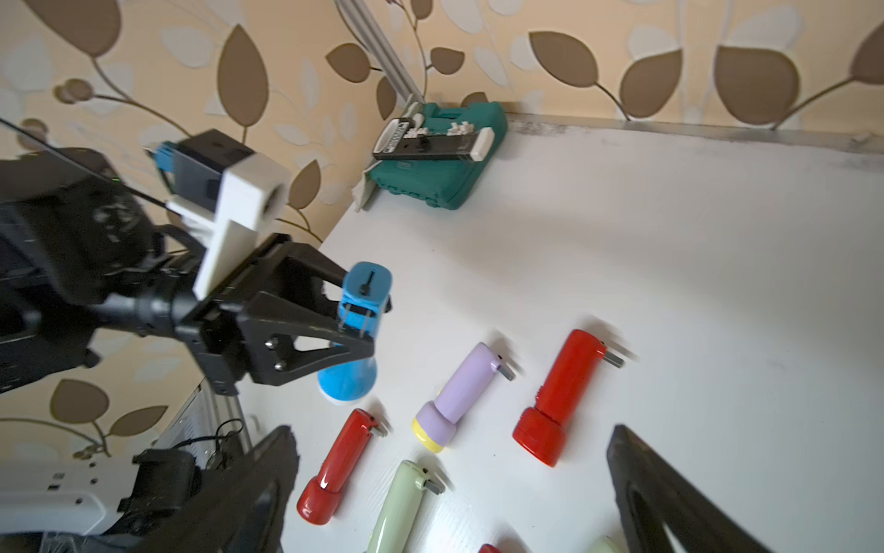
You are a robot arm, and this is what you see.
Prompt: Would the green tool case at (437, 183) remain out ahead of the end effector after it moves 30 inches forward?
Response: No.

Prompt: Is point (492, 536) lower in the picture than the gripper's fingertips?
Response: Yes.

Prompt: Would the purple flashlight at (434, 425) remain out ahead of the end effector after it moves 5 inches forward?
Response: Yes.

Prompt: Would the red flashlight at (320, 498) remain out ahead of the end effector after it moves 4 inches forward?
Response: Yes.

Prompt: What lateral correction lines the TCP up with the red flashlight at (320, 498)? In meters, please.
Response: 0.159 meters to the left.

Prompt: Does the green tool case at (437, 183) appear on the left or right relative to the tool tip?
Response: Left.

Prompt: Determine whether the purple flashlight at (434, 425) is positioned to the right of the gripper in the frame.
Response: No.

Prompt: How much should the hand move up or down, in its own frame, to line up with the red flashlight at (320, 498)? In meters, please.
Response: 0.311 meters down.

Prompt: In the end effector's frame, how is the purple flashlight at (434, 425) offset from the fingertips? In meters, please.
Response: 0.018 meters to the left / 0.204 meters down / 0.170 meters forward.

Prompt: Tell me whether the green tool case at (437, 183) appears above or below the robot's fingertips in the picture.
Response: Above.

